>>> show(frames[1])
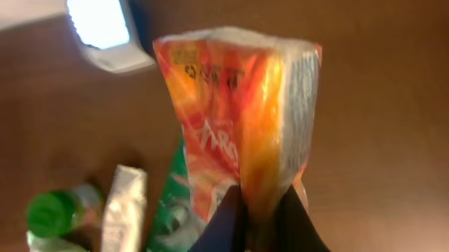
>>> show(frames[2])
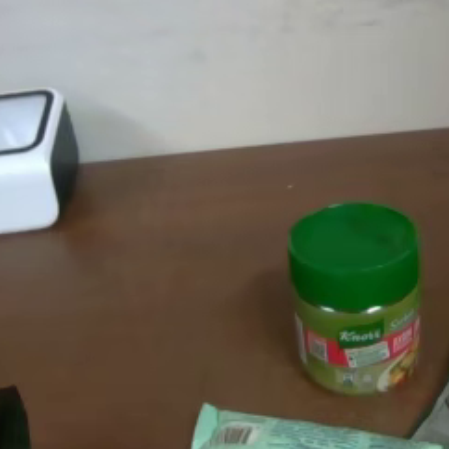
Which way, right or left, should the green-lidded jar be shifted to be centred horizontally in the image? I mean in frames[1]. right
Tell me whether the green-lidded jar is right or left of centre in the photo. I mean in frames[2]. right
